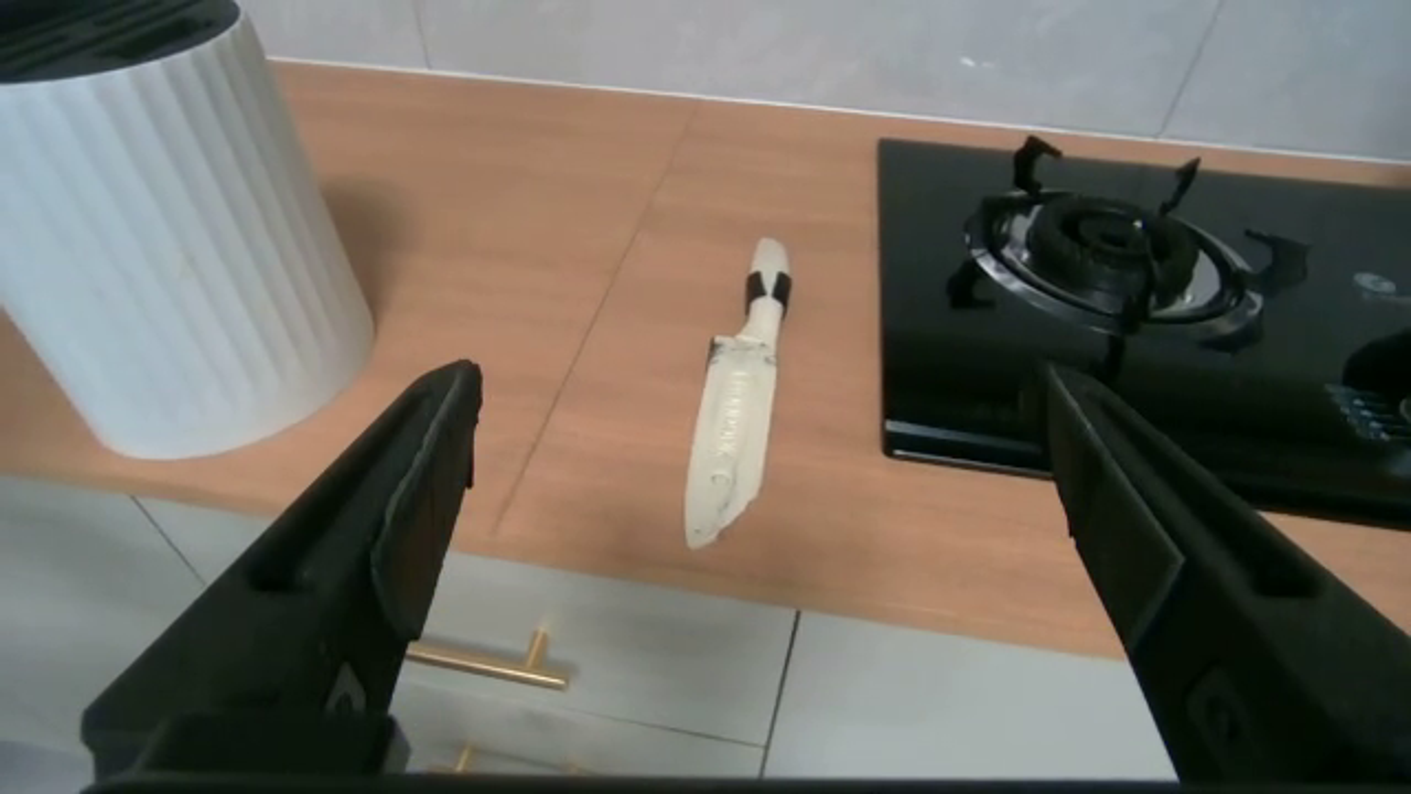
- Camera-to-knife range (m)? Just the number.
= 0.404
- Would a 0.09 m slot accommodate the knife widthwise? (Y/N)
= Y
